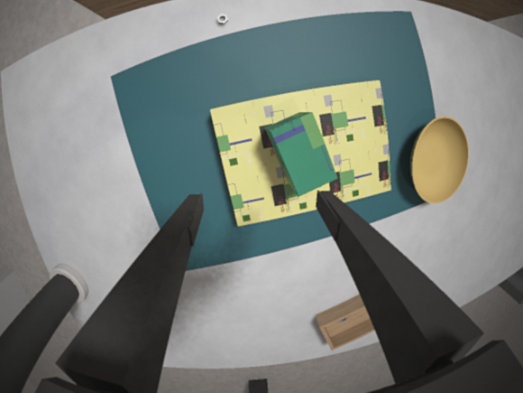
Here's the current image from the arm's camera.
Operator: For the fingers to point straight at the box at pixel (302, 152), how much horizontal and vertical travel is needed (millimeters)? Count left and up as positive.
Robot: (-49, 7)
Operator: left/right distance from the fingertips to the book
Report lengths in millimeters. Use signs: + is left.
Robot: -117
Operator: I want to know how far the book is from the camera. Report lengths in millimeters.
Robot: 297
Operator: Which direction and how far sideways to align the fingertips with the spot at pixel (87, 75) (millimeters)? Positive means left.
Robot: 243
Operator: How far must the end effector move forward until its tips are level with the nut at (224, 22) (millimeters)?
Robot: 195
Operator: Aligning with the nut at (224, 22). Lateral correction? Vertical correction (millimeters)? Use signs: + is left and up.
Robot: (36, 160)
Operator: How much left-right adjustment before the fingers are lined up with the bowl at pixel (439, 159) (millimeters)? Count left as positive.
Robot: -327
